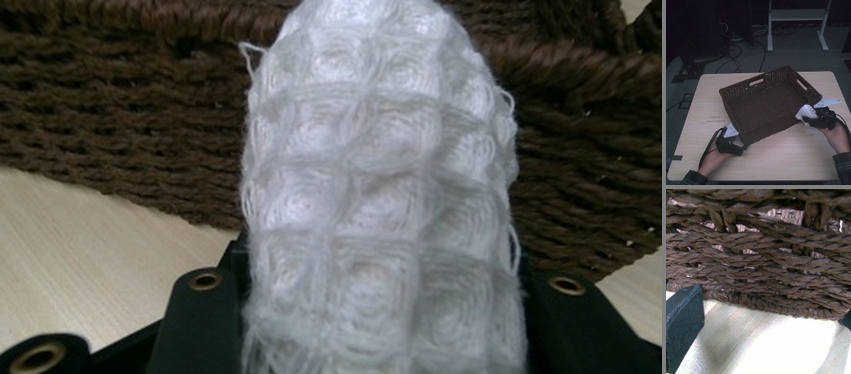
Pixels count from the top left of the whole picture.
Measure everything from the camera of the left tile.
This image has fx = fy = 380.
Determine whether the cloth at column 382, row 199 or the basket wall at column 83, row 111 is closer to the camera.
A. the basket wall
B. the cloth
B

Guess how far the spot at pixel column 404, row 373 is from the lens.
A. 3.9 centimeters
B. 8.0 centimeters
C. 2.8 centimeters
D. 5.6 centimeters
D

Say which is more distant from the camera: the spot at pixel column 183, row 225 or the spot at pixel column 192, row 55.
A. the spot at pixel column 183, row 225
B. the spot at pixel column 192, row 55
A

Which sits closer to the camera, the spot at pixel column 113, row 311 or the spot at pixel column 538, row 278, in this frame?
A. the spot at pixel column 538, row 278
B. the spot at pixel column 113, row 311
A

Roughly how far is the cloth at column 382, row 199 from the basket wall at column 83, row 111 in the actual scene?
A. 19.2 centimeters
B. 13.2 centimeters
B

